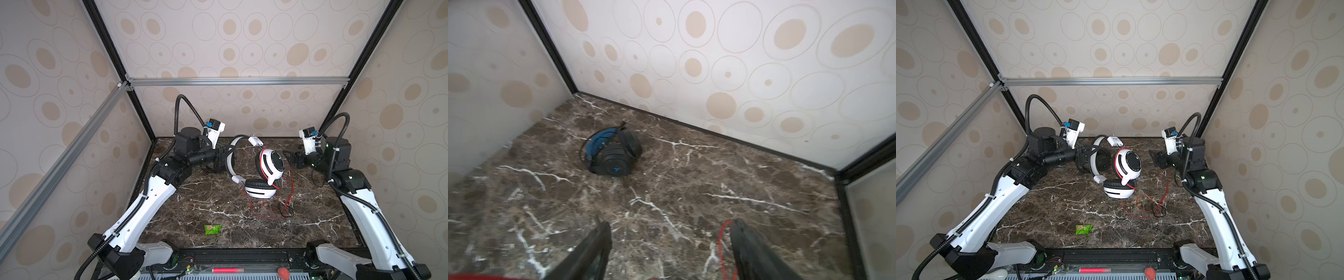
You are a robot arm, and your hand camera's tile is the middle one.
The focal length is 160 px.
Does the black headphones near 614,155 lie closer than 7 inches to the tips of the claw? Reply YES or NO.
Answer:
NO
